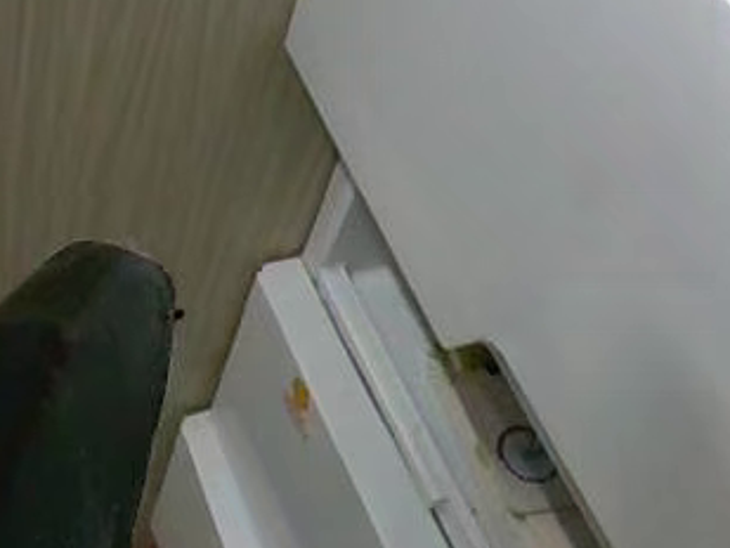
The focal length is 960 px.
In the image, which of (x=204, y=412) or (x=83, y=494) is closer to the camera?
(x=83, y=494)

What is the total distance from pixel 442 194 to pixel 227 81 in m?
0.115

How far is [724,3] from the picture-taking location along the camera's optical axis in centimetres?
17.3

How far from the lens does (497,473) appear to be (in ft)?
1.176

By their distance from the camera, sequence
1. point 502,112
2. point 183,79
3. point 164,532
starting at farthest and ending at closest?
point 164,532 → point 183,79 → point 502,112

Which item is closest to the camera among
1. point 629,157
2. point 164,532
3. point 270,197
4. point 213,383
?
point 629,157

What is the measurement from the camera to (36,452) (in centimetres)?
6.6

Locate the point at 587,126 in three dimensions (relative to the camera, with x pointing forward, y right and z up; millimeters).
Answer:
(209, 49, 33)

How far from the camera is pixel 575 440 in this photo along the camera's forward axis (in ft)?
0.781

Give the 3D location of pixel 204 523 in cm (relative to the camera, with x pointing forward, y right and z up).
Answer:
(54.7, -8.8, -13.8)

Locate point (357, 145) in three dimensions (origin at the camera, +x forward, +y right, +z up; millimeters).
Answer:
(313, -2, 42)

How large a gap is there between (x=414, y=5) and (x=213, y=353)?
28.7 centimetres

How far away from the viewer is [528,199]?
9.23 inches

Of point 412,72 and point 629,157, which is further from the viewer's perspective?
point 412,72

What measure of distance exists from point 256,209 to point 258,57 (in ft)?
0.300

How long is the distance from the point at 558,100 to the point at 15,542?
0.175 meters

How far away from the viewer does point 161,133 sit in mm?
356

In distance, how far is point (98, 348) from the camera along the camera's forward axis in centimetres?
7.8

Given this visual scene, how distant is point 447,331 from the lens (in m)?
0.288

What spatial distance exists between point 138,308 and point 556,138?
149 mm

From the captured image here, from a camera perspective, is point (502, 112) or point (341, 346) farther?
point (341, 346)

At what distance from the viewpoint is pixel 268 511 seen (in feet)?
1.636
